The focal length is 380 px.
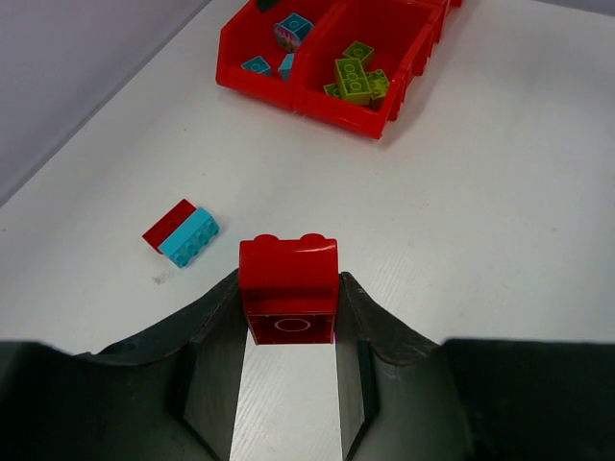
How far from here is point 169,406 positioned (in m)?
0.062

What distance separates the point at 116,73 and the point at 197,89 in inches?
5.78

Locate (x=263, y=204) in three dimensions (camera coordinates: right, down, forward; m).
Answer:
(-0.046, -0.038, 0.439)

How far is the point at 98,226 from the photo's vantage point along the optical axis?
0.449 m

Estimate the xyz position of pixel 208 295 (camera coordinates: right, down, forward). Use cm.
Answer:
(-2.9, 1.8, 11.4)

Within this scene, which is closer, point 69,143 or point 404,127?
point 404,127

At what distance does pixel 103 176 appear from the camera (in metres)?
0.483

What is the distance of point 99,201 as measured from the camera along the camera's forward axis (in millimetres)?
466

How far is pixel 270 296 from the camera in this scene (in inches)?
4.80

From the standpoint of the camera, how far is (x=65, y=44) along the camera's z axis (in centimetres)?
50.5

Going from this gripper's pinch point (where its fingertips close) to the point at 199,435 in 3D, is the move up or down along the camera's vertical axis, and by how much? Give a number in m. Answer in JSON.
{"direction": "down", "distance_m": 0.025}

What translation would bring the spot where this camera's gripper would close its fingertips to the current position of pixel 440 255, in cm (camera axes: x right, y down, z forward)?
(14.7, 0.3, 23.8)

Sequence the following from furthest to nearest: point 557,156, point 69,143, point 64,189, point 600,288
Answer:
point 69,143 → point 64,189 → point 557,156 → point 600,288

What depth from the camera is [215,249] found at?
1.372ft

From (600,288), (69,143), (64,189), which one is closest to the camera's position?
(600,288)

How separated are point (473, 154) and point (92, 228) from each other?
462 mm

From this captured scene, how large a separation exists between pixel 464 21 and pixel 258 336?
0.593 m

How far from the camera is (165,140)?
1.642 feet

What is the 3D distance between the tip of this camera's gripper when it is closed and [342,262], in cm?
25.1

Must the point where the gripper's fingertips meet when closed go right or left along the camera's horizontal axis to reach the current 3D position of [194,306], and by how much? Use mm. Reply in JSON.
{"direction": "left", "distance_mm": 25}

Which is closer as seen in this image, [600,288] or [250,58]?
[600,288]

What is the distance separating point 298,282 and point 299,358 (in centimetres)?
26.0

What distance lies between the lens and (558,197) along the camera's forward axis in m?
0.404

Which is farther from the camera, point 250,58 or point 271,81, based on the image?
point 250,58

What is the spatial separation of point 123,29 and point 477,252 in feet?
1.930

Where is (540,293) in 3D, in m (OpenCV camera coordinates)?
(0.229, 0.055, 0.360)

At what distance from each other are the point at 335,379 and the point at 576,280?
25.3 centimetres
